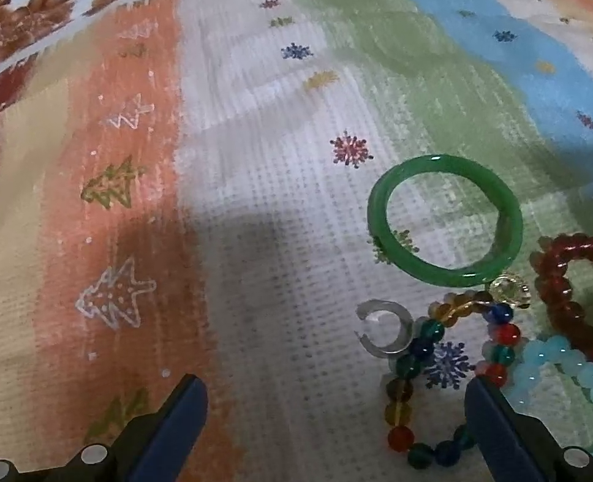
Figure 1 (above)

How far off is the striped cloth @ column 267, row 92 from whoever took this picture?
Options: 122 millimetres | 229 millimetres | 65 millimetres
229 millimetres
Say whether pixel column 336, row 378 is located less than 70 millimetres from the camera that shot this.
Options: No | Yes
No
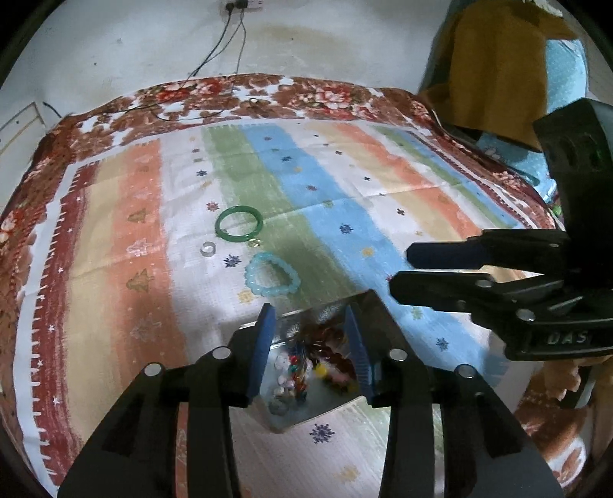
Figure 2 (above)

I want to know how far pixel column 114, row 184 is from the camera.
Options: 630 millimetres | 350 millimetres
350 millimetres
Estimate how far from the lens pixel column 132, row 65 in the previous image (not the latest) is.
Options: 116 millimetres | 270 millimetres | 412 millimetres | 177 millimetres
270 millimetres
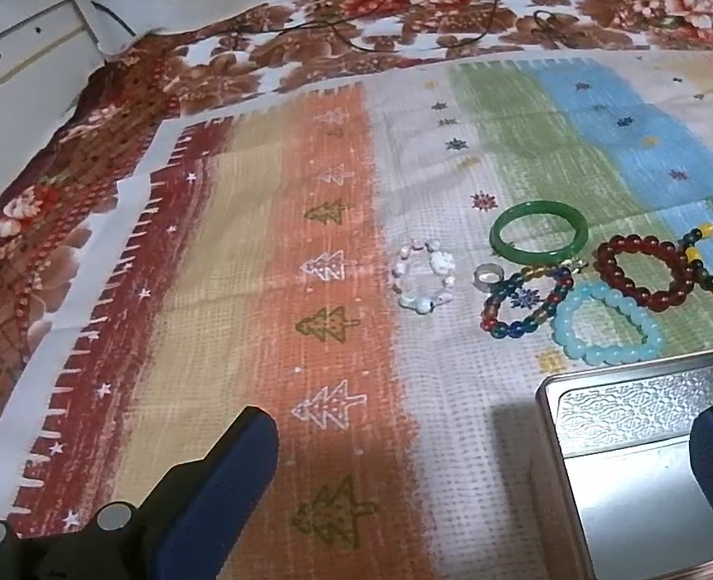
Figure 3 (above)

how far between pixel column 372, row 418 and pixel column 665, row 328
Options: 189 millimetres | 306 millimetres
189 millimetres
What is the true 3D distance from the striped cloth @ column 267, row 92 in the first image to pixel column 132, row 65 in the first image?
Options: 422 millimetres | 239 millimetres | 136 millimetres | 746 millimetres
136 millimetres
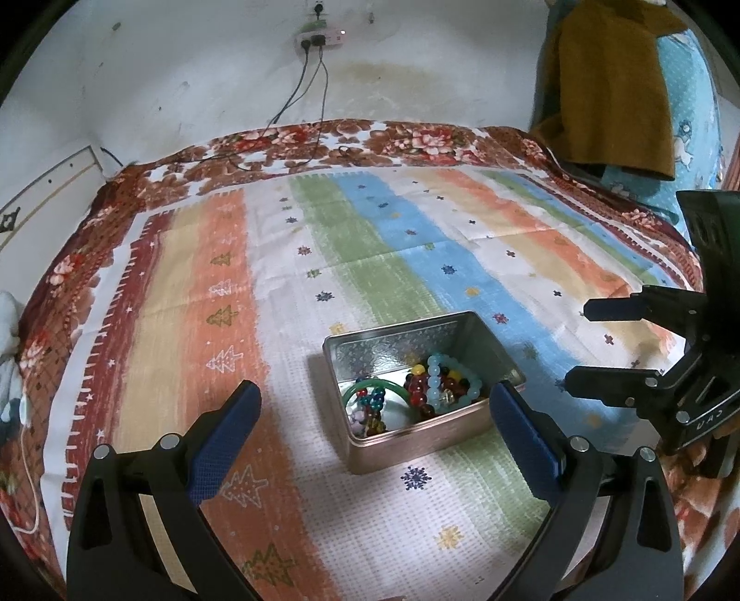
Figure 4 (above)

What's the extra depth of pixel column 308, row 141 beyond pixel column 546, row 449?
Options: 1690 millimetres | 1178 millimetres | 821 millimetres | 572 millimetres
821 millimetres
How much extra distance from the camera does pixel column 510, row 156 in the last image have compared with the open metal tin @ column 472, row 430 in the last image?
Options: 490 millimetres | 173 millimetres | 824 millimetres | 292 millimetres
824 millimetres
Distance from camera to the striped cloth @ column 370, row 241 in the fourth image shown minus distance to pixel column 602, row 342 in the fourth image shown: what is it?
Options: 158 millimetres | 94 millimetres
158 millimetres
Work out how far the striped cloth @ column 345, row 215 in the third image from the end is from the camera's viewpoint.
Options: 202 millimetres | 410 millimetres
410 millimetres
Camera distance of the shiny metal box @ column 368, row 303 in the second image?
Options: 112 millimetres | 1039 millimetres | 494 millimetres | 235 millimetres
235 millimetres
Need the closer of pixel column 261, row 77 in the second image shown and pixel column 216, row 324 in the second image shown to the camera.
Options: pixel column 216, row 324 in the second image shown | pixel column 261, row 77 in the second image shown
pixel column 216, row 324 in the second image shown
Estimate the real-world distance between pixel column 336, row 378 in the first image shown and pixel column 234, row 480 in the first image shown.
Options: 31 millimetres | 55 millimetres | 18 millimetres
55 millimetres
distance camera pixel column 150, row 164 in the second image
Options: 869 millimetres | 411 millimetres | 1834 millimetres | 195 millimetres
411 millimetres
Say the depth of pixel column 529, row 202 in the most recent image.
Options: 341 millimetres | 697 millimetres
697 millimetres
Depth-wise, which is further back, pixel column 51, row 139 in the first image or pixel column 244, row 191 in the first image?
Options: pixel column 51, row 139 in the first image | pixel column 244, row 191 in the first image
pixel column 51, row 139 in the first image
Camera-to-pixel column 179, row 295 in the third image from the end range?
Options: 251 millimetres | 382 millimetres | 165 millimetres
251 millimetres
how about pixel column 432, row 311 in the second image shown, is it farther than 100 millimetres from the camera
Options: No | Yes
Yes
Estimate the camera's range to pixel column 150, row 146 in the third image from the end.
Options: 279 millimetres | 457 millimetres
457 millimetres
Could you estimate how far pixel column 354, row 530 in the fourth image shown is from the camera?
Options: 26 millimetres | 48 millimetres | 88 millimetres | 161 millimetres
161 millimetres
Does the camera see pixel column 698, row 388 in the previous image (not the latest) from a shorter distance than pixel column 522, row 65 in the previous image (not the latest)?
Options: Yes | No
Yes
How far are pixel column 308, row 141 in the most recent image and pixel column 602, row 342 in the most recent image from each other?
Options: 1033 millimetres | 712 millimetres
1033 millimetres
